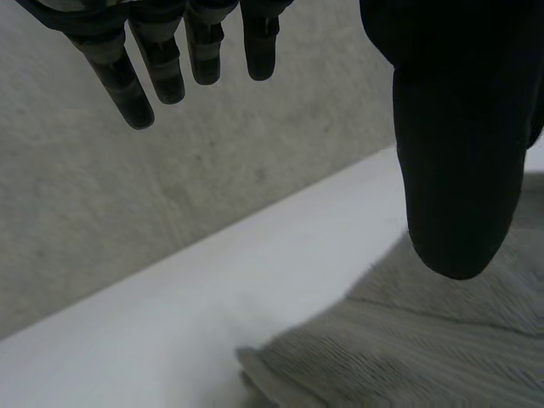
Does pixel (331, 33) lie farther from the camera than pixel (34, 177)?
Yep.
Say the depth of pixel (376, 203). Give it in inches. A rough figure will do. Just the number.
24
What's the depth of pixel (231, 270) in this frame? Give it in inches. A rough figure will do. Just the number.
21
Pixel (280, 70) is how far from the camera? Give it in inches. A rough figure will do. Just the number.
28
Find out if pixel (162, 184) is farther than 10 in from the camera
Yep.
